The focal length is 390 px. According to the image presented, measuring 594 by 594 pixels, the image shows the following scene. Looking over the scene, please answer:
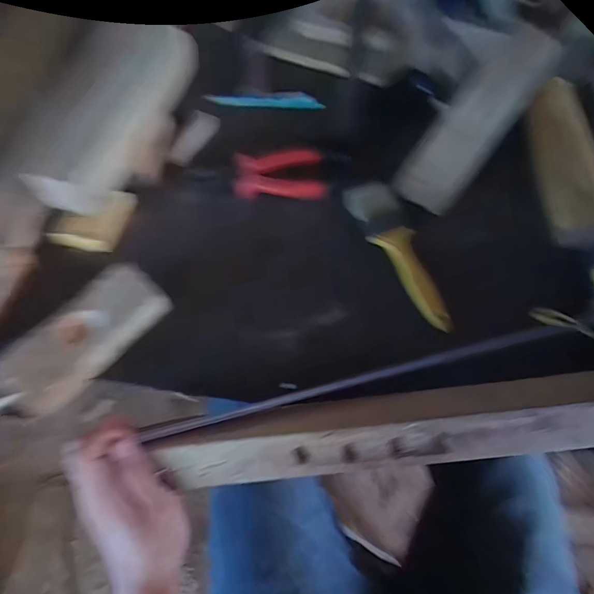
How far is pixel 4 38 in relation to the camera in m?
1.03

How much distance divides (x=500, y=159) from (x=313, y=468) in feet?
1.51

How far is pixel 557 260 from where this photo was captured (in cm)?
40.2

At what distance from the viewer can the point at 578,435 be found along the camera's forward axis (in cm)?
29.1

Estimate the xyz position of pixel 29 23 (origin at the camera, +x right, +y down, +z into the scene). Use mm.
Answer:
(-706, -722, 1038)

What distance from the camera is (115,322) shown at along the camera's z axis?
1.130 feet

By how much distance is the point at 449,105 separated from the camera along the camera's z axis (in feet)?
1.50

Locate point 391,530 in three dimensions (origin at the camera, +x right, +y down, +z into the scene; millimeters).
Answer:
(230, 566, 955)

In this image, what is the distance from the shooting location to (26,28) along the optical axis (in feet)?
3.42

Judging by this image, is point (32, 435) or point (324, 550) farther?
point (32, 435)

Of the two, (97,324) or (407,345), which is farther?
(407,345)

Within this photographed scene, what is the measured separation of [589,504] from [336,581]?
86.5 centimetres

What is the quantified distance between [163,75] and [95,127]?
0.11 meters

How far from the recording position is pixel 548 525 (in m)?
0.47

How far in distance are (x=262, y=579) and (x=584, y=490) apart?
0.91 metres

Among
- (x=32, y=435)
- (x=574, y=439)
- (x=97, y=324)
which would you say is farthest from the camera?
(x=32, y=435)

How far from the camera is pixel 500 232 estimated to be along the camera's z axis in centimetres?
51.8

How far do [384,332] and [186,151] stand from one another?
12.14 inches

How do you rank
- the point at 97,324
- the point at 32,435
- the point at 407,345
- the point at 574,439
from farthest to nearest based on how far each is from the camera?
the point at 32,435
the point at 407,345
the point at 97,324
the point at 574,439

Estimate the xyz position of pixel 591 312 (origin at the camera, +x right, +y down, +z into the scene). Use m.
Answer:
(0.278, 0.015, 0.371)

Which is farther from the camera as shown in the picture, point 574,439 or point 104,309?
point 104,309

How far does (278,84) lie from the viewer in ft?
1.65

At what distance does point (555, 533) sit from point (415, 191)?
1.435 feet
